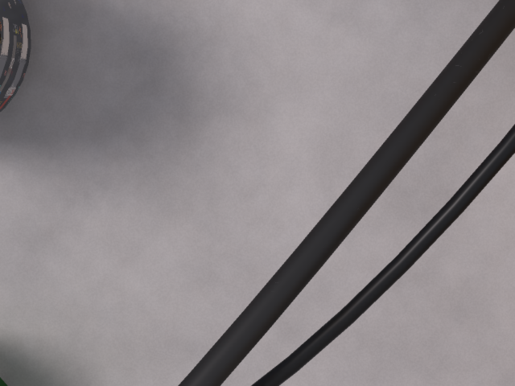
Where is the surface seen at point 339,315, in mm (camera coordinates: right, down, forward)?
(27, 40, 567)

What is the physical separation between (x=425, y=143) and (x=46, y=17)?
0.572ft

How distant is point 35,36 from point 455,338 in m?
0.226

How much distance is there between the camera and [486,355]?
30.23 inches

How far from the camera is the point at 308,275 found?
566 mm

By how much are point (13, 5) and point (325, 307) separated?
0.189 m

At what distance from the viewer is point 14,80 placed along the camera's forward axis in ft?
2.394

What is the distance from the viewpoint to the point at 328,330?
569 millimetres

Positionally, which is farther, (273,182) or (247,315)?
(273,182)

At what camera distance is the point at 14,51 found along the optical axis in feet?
2.316

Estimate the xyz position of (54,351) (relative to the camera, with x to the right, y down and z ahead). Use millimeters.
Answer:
(-89, 70, 768)

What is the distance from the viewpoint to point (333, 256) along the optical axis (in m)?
0.766

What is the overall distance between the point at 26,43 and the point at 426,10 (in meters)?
0.173

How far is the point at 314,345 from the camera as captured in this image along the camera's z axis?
1.875 feet

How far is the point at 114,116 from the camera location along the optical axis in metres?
0.763

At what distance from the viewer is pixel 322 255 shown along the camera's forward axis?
567mm

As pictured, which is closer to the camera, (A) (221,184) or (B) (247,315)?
(B) (247,315)

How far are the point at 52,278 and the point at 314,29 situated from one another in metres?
0.158

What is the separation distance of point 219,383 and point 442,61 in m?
0.251

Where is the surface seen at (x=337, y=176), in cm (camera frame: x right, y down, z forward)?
(3.5, -0.7, 76.4)
